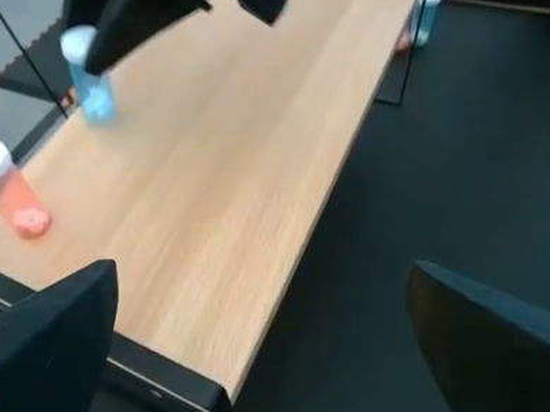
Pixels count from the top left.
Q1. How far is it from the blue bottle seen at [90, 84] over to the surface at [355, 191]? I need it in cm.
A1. 26.9 cm

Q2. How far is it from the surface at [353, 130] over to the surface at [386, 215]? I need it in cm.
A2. 15.7 cm

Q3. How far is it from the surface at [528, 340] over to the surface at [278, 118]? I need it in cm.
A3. 24.9 cm

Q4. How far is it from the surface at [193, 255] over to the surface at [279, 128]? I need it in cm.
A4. 10.7 cm

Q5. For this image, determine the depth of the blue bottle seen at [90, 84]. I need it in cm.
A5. 27.6 cm

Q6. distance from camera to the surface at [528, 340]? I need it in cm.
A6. 7.4 cm

